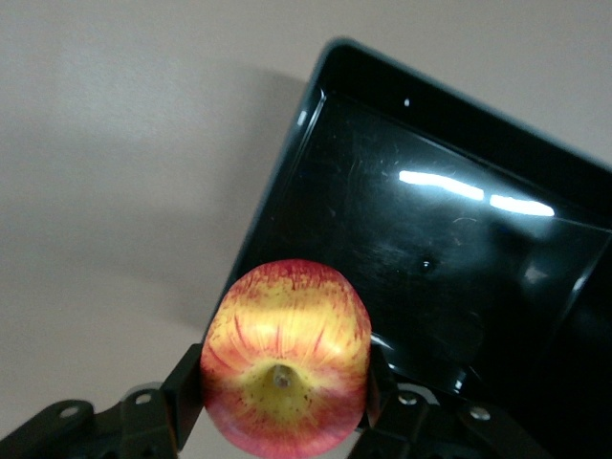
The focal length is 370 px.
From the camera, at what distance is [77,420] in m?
0.10

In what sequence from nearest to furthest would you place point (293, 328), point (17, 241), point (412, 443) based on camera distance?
point (412, 443), point (293, 328), point (17, 241)

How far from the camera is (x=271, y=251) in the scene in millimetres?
345

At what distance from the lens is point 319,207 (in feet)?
1.11

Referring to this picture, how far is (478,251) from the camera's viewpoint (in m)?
0.34

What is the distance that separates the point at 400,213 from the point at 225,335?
0.24 m

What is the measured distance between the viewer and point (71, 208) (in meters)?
0.34

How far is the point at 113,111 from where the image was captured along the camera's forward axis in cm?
32.3

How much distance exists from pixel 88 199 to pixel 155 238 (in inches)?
2.73

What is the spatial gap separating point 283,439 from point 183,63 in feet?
1.00

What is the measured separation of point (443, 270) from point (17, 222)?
39.8 centimetres

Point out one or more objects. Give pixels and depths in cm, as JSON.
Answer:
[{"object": "apple", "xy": [284, 360], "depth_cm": 12.5}]

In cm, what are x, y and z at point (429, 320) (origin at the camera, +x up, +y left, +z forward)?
(-8.4, -11.7, 35.7)

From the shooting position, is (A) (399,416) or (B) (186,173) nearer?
(A) (399,416)

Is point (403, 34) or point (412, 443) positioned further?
point (403, 34)

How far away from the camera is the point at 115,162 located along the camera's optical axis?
331 mm

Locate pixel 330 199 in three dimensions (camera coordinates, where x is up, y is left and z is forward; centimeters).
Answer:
(3.1, -1.9, 33.6)

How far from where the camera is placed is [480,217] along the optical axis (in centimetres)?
33.9
